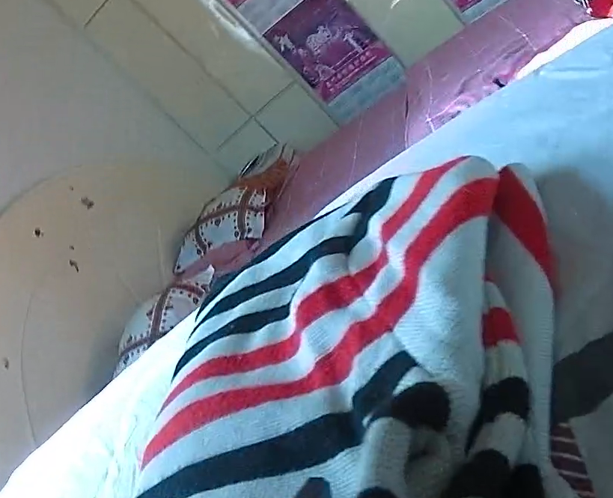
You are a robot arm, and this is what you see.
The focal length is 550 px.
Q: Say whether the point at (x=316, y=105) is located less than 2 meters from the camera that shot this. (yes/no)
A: no
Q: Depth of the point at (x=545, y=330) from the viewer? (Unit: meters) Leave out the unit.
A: 0.17
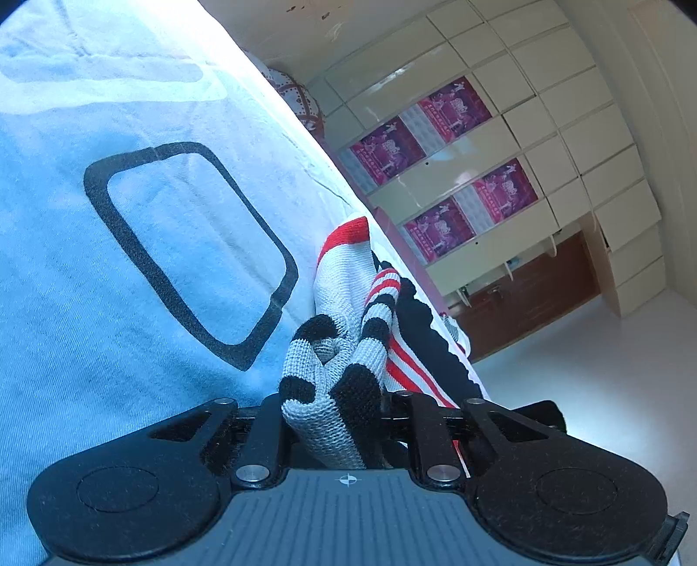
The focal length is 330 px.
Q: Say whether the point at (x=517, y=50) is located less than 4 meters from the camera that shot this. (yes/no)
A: yes
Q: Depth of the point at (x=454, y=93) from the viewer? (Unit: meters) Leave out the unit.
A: 2.00
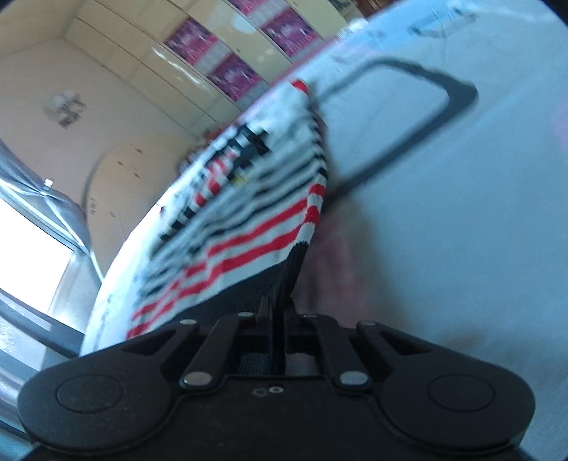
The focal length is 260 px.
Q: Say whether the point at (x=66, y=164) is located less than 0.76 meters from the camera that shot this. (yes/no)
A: no
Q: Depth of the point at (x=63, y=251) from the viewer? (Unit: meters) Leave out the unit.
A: 1.18
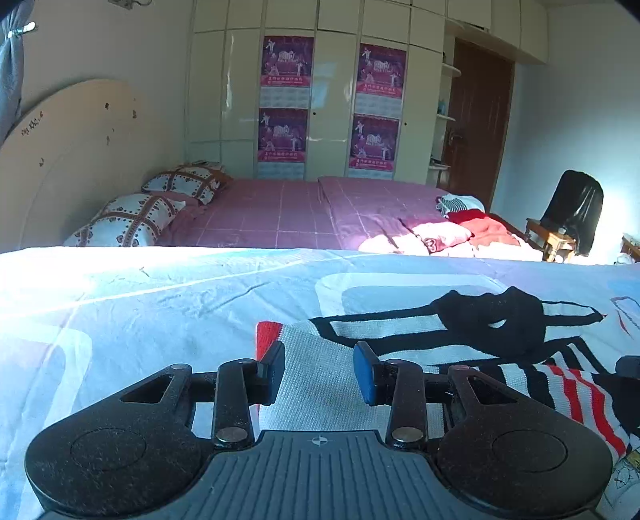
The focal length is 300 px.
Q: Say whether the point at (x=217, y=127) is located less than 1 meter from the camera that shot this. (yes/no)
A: no
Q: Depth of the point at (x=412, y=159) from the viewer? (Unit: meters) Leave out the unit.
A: 2.42
